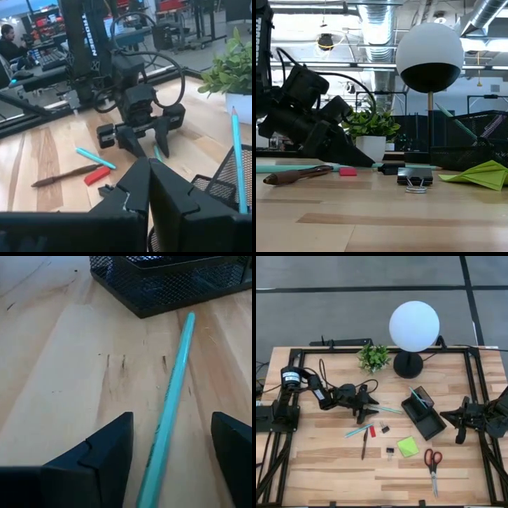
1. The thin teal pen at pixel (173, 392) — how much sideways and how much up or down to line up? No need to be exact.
Left: 1 millimetre and up: 14 millimetres.
